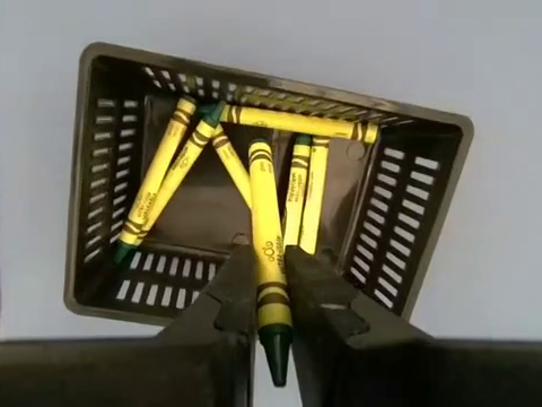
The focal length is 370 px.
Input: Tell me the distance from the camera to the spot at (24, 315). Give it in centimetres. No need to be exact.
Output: Roughly 21 centimetres.
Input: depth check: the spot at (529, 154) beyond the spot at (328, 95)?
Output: yep
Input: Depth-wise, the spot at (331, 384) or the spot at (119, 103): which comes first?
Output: the spot at (331, 384)
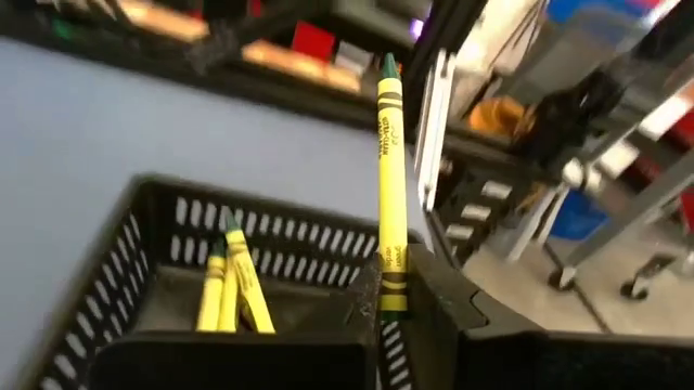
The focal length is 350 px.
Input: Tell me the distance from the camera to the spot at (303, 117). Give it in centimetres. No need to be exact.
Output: Roughly 37 centimetres.
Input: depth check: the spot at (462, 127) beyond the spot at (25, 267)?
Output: yep
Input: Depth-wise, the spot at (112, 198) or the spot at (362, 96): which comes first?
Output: the spot at (112, 198)
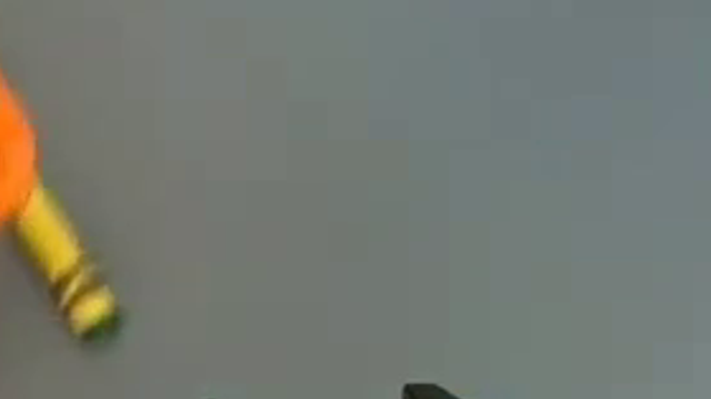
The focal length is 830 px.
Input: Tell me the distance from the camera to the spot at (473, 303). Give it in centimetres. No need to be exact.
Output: Roughly 18 centimetres.
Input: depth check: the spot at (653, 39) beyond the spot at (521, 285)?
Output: yep
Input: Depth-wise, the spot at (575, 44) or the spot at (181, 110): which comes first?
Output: the spot at (181, 110)
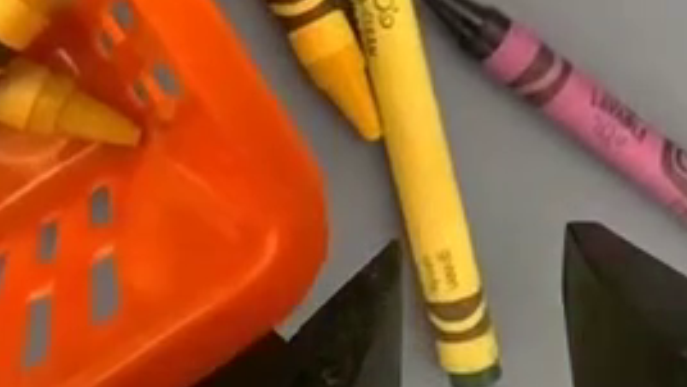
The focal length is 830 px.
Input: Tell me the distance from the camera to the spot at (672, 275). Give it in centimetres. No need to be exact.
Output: Roughly 9 centimetres.
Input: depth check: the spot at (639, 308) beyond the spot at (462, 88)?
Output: nope
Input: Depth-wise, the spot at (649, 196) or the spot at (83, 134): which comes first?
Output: the spot at (83, 134)
